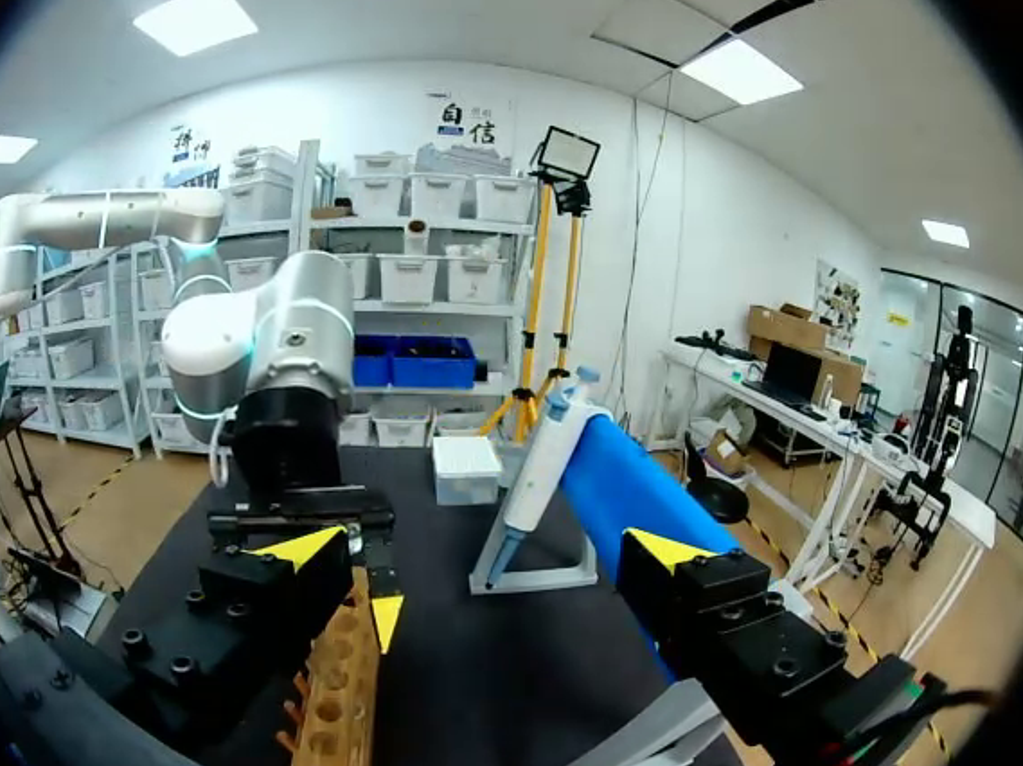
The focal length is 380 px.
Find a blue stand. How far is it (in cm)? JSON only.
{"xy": [642, 509], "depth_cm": 19.5}
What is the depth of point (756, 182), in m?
2.297
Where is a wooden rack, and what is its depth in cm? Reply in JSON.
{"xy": [335, 700], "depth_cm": 19.5}
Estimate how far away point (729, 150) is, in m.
2.182
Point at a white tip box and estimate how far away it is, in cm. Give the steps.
Pixel: (464, 464)
Endpoints: (434, 470), (502, 470)
Size in the image = 502 − 434 = 68 px
Real size ≈ 10.8 cm
Depth = focal length × real size ÷ size in the image = 380 × 10.8 ÷ 68 = 60.4 cm
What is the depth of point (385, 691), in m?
0.278
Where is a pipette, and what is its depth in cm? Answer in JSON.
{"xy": [536, 475], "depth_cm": 29.0}
